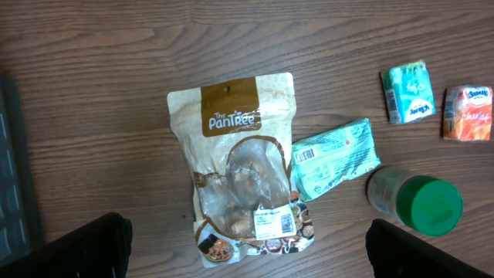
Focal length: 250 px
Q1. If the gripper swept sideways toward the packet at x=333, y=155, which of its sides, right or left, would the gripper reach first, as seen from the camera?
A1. left

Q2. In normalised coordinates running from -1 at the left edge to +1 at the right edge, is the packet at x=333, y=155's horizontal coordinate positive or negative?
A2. positive

